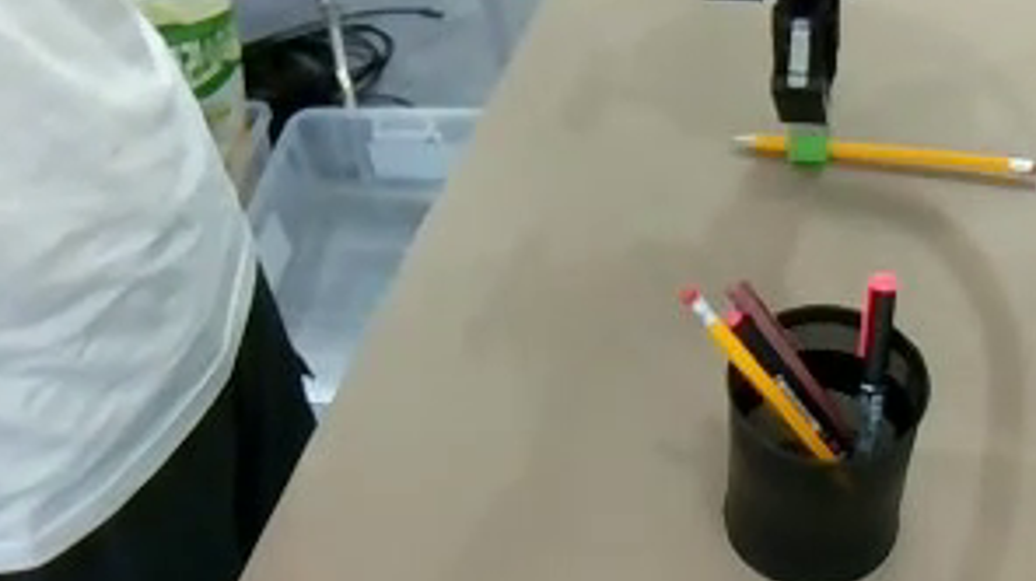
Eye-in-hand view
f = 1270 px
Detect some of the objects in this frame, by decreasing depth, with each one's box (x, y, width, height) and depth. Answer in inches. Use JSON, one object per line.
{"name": "clear plastic bin", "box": [248, 108, 232, 298], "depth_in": 82.5}
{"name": "black pen", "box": [854, 273, 42, 185], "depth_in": 20.0}

